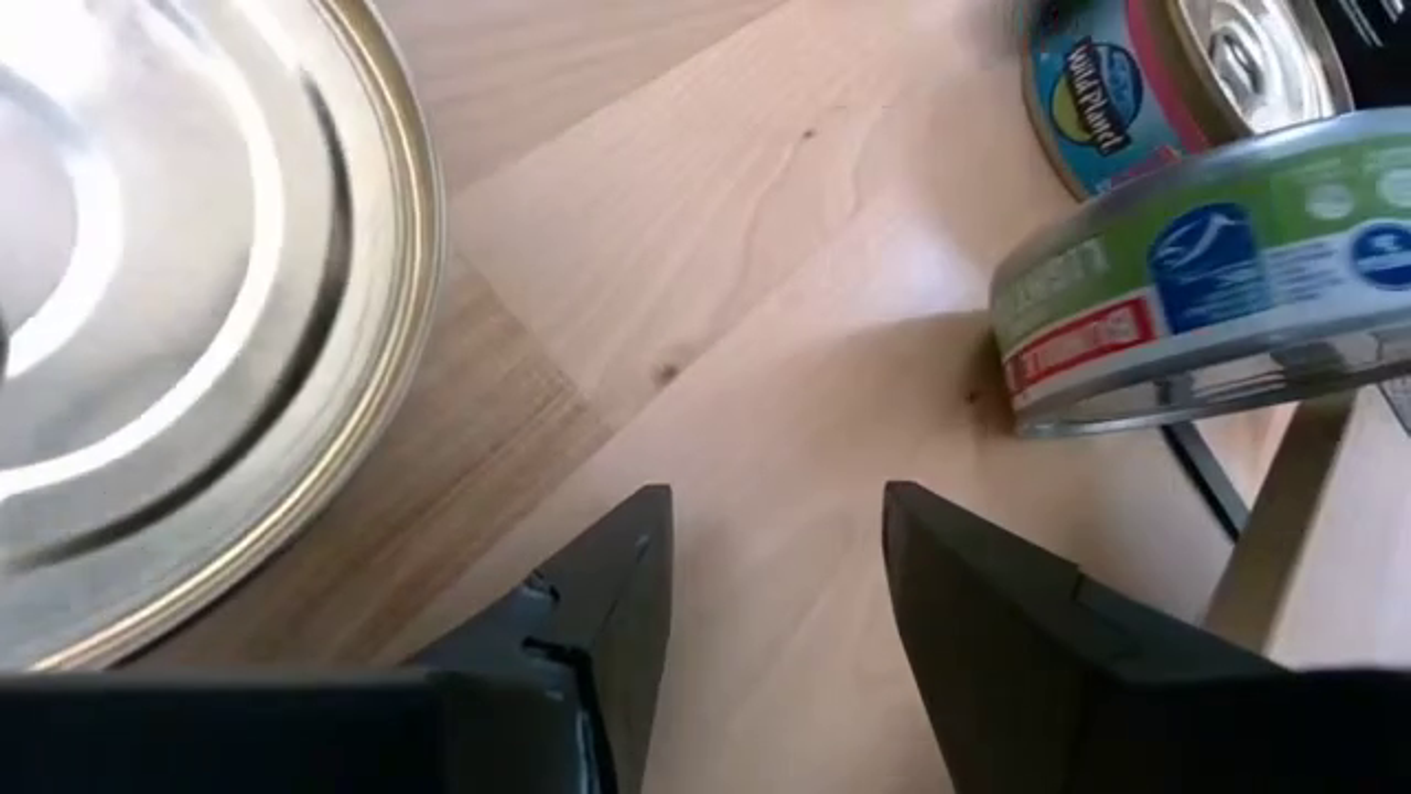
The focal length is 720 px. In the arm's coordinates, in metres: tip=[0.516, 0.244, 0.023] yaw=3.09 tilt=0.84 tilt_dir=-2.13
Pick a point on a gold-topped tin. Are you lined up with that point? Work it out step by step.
Gold-topped tin: at (157, 309)
Spot straight below the gripper: (709, 535)
Offset right in the image ≈ -0.083 m
Offset up in the image ≈ 0.022 m
Image right, in the arm's axes = (cos(yaw), sin(yaw)) = (cos(3.09), sin(3.09)) = (-0.999, 0.052)
Image up, in the arm's axes = (-sin(yaw), cos(yaw)) = (-0.052, -0.999)
Move = offset right × image right + offset up × image up = -0.083 × (-0.999, 0.052) + 0.022 × (-0.052, -0.999) = (0.082, -0.026) m
New position = tip + move = (0.516, 0.244) + (0.082, -0.026) = (0.598, 0.218) m
Length of the move = √(0.082² + (-0.026)²) = 0.086 m
Lined up (within 0.02 m)? 0.086 ≥ 0.02, so no
